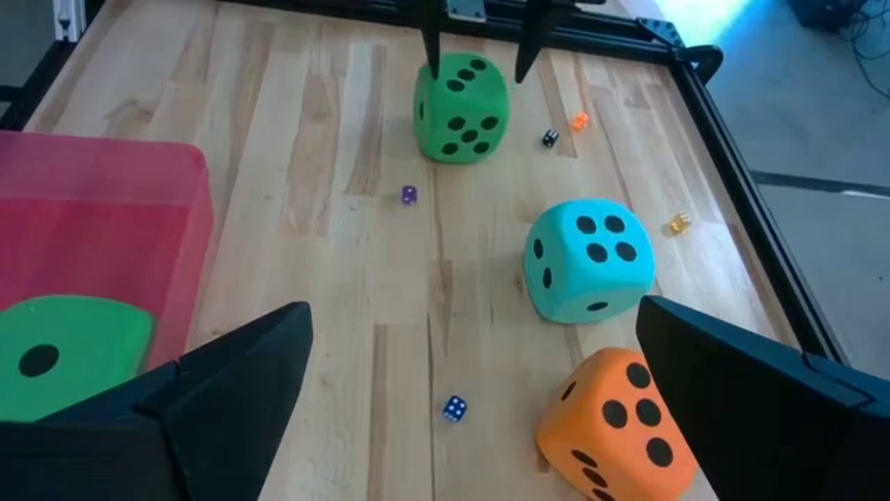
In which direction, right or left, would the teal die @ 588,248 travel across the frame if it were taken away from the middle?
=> Right
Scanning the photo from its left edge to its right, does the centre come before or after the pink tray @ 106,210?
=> After
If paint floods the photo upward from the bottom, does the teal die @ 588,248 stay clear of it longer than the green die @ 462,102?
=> No
